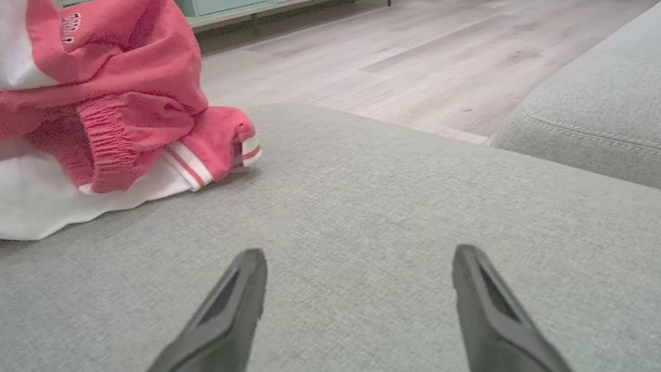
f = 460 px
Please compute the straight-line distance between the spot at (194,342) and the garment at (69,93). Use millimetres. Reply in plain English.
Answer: The estimated distance from the garment at (69,93) to the spot at (194,342) is 252 millimetres.
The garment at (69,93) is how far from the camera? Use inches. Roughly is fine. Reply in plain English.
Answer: The depth of the garment at (69,93) is 11 inches.
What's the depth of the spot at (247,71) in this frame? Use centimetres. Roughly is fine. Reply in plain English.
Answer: The spot at (247,71) is at a depth of 198 centimetres.
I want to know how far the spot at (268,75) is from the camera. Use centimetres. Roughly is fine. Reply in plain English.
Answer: The depth of the spot at (268,75) is 191 centimetres.
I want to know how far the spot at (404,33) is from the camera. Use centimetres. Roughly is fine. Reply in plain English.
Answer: From the lens, the spot at (404,33) is about 236 centimetres away.
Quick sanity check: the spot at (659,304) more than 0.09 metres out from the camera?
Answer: yes
